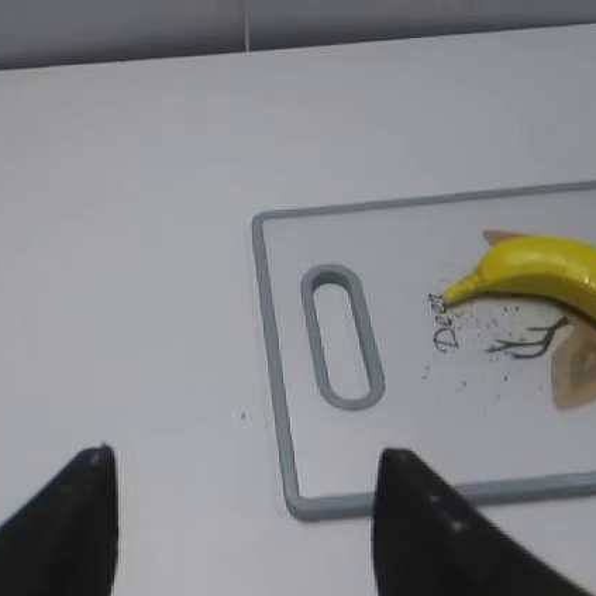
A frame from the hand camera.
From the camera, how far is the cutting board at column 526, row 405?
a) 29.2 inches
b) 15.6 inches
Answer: b
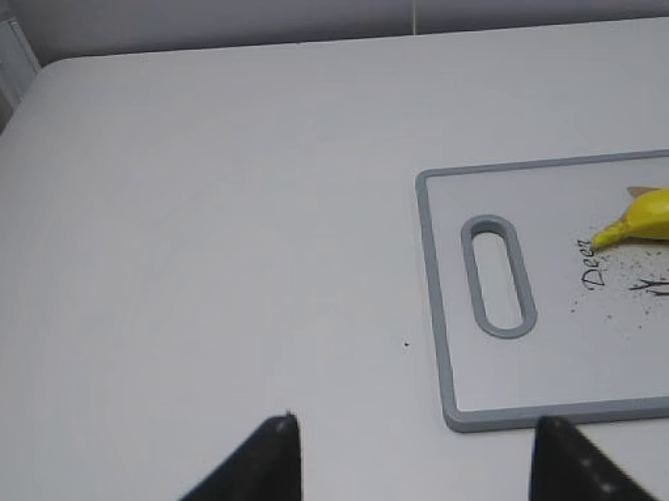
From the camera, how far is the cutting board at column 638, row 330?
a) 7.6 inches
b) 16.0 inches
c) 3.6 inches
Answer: b
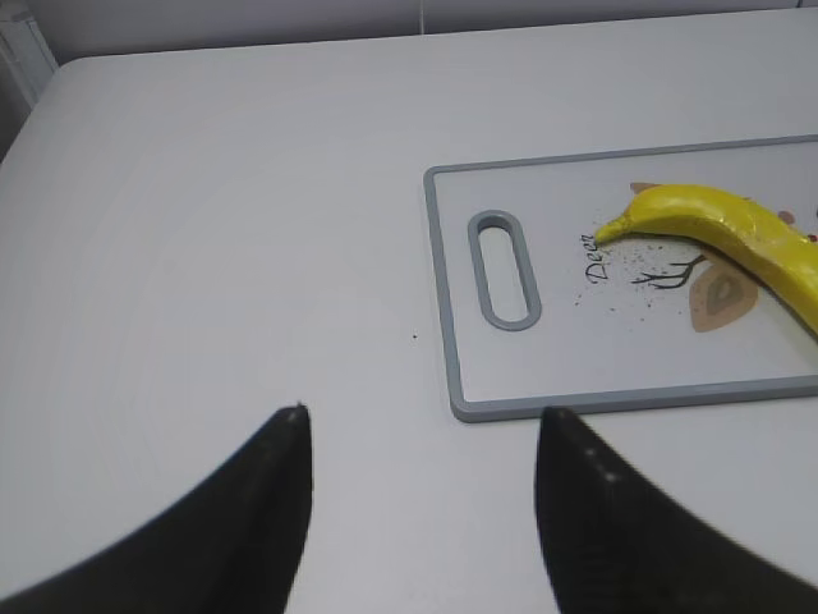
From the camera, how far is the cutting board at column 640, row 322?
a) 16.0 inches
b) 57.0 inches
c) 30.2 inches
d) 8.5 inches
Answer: a
